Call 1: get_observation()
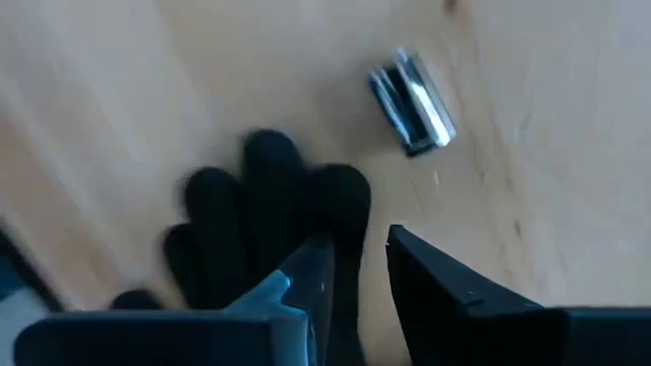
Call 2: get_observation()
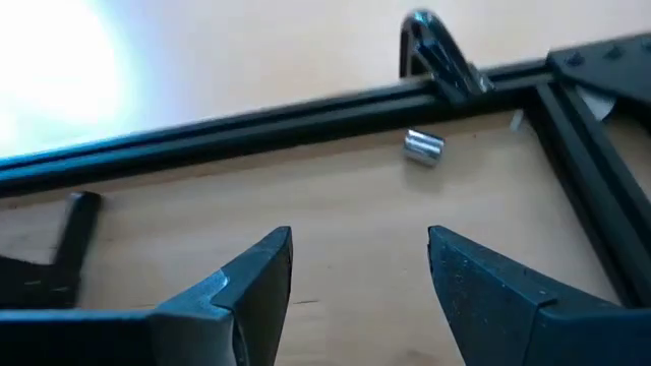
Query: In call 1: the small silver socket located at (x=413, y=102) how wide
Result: 0.017 meters
